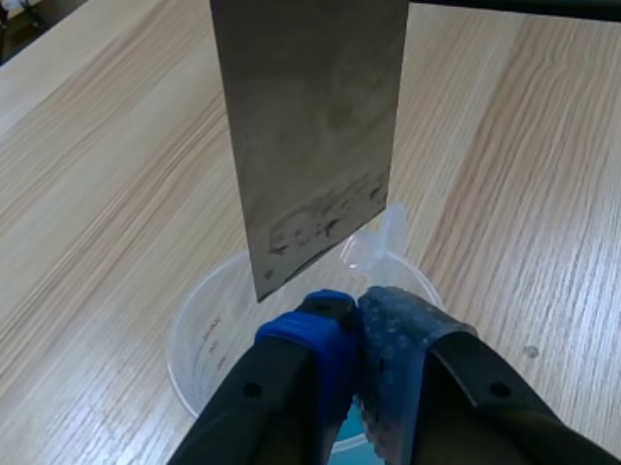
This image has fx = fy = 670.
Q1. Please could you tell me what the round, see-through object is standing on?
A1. It is standing on a light tabletop with a wood-grain pattern.

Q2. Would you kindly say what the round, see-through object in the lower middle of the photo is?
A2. A clear measuring cup or beaker

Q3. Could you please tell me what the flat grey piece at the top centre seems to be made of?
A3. Metal

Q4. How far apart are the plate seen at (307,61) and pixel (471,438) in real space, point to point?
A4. 7.2 cm.

